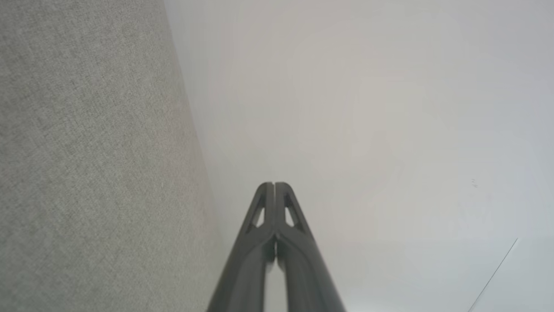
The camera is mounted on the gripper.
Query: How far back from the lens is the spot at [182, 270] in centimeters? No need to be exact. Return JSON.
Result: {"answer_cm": 32}
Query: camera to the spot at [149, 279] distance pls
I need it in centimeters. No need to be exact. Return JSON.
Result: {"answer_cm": 25}
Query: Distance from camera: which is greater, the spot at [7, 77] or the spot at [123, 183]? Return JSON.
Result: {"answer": "spot at [123, 183]"}
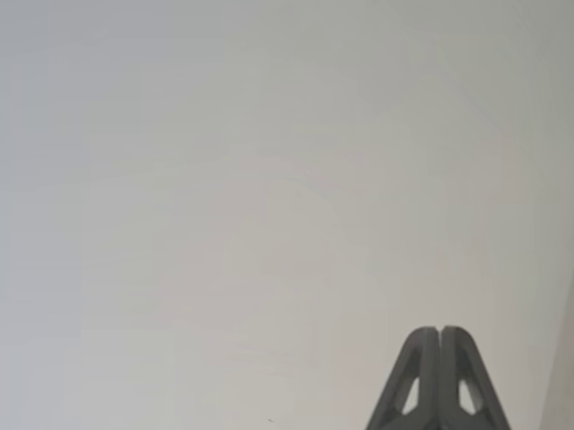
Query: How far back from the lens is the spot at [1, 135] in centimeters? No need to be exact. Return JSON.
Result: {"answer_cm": 59}
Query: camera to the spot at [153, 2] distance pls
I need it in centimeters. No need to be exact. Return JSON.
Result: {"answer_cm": 52}
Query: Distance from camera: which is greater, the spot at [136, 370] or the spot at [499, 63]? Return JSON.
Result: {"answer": "spot at [136, 370]"}
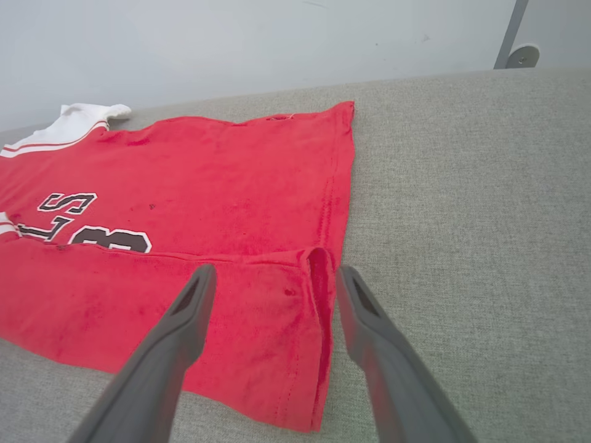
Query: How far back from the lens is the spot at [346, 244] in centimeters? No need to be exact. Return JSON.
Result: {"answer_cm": 21}
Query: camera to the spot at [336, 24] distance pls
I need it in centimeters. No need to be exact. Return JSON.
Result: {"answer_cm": 41}
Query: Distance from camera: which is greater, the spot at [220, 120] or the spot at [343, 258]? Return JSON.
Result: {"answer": "spot at [220, 120]"}
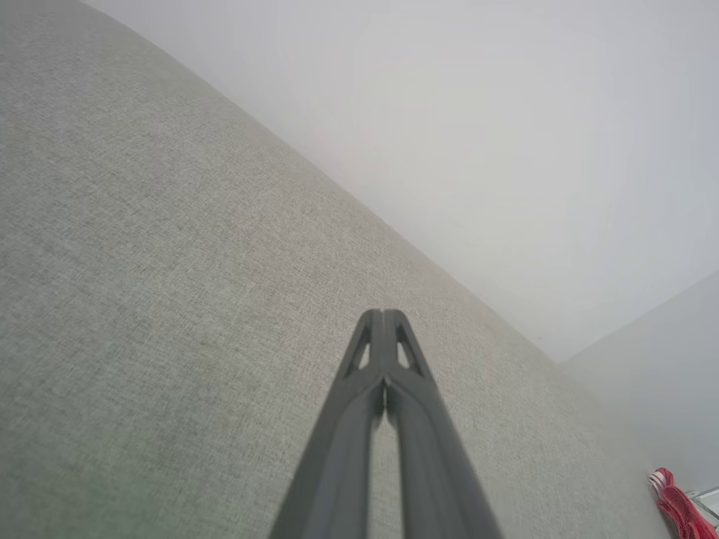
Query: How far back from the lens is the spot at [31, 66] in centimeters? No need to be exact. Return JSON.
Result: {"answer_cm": 25}
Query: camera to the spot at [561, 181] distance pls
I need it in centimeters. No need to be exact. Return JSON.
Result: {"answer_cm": 58}
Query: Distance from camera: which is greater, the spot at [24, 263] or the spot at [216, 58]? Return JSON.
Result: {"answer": "spot at [216, 58]"}
